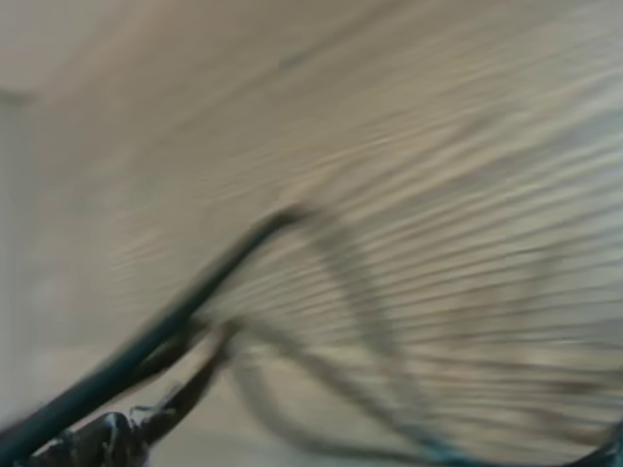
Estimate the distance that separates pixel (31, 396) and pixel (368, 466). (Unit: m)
roughly 0.716 m

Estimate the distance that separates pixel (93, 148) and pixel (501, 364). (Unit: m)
roughly 0.595 m

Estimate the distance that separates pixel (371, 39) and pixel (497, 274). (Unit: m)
roughly 0.172 m

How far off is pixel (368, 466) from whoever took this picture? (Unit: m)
roughly 0.361 m

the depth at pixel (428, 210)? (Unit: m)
roughly 0.326 m

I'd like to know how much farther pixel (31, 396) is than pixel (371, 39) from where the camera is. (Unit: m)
roughly 0.548 m

